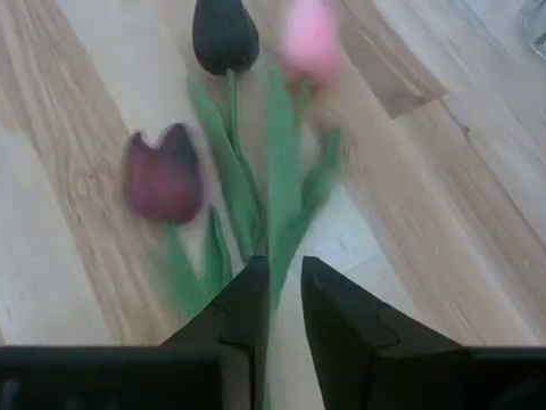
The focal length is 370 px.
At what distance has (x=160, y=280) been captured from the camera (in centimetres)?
17.2

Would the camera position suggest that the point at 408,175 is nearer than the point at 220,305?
No

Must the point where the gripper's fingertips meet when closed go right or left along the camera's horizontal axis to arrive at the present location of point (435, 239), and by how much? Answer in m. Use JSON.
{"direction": "right", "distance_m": 0.078}

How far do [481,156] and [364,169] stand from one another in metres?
0.066

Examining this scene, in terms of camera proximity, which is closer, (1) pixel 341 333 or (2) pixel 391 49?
(1) pixel 341 333

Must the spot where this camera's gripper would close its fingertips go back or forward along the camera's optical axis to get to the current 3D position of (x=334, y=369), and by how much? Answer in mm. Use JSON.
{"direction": "back", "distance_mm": 31}

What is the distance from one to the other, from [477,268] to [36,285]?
0.213 metres

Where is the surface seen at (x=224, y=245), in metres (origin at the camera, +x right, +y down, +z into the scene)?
(-0.023, 0.019, 0.176)

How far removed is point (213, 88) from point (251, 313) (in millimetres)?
159

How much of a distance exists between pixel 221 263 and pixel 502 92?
18.6cm

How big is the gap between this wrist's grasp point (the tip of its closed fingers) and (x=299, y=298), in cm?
7.2

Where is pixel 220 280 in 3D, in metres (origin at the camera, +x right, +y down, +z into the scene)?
(-0.025, 0.035, 0.171)

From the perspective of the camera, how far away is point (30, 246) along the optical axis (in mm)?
169

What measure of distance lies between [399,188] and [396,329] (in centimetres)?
14.2

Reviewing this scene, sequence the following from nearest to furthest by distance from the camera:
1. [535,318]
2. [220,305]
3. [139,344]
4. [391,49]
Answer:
[220,305] < [139,344] < [535,318] < [391,49]

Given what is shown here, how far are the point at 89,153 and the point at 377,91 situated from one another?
159 mm

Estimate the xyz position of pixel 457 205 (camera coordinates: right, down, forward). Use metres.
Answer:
(0.096, 0.000, 0.197)

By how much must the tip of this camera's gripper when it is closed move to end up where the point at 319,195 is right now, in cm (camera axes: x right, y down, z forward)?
(2.0, -2.4, 8.1)

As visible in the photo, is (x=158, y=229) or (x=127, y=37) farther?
(x=127, y=37)

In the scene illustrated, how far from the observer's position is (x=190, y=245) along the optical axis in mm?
177

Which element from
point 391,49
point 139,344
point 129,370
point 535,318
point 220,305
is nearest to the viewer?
point 129,370

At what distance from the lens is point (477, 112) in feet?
0.698

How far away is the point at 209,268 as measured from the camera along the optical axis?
17.3cm

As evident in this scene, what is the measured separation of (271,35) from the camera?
0.214 metres

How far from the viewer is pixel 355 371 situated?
6.7 cm

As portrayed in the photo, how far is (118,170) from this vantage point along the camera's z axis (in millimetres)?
184

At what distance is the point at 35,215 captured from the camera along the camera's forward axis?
17.3 centimetres
